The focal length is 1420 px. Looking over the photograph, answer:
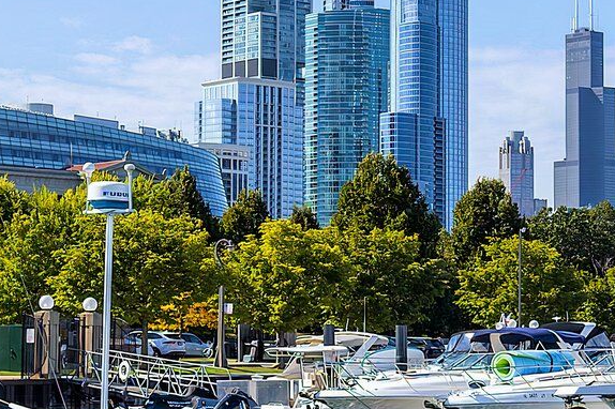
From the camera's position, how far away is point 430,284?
70.1 meters

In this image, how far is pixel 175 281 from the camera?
201ft

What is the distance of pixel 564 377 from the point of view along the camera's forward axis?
109 ft

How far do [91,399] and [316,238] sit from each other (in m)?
22.7

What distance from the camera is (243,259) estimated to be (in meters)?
66.7

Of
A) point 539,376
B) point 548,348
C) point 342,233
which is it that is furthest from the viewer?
point 342,233

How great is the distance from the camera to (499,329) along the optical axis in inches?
1677

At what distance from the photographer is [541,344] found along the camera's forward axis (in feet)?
135

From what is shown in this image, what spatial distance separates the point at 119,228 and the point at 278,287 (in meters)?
8.31

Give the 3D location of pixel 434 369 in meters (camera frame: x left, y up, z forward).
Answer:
(-3.35, -4.38, 37.22)

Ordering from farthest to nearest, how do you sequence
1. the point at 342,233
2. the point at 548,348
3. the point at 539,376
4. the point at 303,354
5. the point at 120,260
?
the point at 342,233 → the point at 120,260 → the point at 303,354 → the point at 548,348 → the point at 539,376

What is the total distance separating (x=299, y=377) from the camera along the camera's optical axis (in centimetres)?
5005

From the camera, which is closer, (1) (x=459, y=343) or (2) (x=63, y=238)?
(1) (x=459, y=343)

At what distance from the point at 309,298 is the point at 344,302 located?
2130 millimetres

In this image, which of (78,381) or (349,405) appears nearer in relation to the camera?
(349,405)

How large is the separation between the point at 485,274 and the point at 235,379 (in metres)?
30.9

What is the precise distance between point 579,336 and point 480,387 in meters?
10.3

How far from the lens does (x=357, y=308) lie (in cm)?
6728

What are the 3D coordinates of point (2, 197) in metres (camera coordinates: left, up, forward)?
(17.07, 0.37, 81.17)

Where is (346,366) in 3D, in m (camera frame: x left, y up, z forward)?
(-1.10, -4.56, 39.71)

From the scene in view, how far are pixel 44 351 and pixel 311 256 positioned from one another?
21.7 meters

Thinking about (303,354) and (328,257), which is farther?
(328,257)

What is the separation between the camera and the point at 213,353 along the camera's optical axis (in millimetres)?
79987
